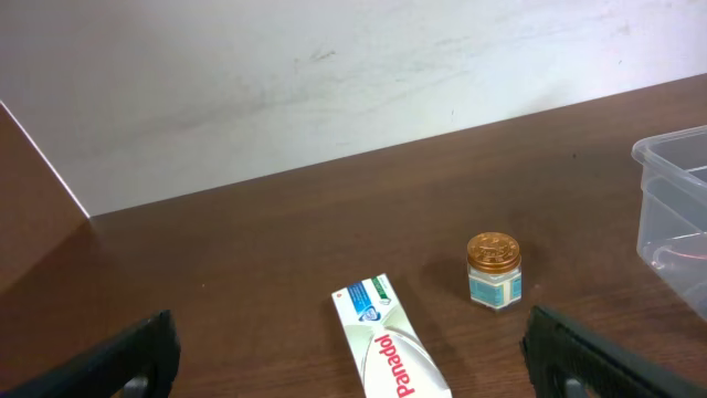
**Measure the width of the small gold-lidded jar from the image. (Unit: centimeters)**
approximately 3.9 cm

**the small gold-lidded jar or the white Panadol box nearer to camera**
the white Panadol box

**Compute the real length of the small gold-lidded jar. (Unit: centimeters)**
approximately 6.1 cm

